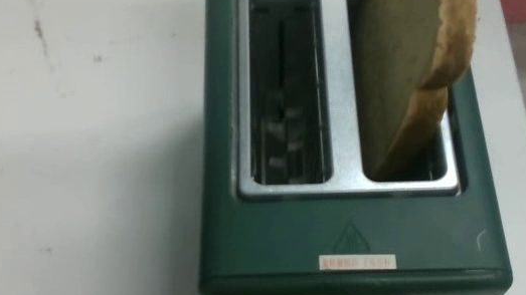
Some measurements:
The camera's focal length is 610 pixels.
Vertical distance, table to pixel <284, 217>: 15.8cm.
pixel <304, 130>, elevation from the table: 7.8cm.
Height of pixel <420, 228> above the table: 15.8cm.
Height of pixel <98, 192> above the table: 0.0cm.
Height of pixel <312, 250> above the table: 15.7cm.
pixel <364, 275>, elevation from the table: 15.6cm.
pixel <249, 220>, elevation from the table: 15.8cm.
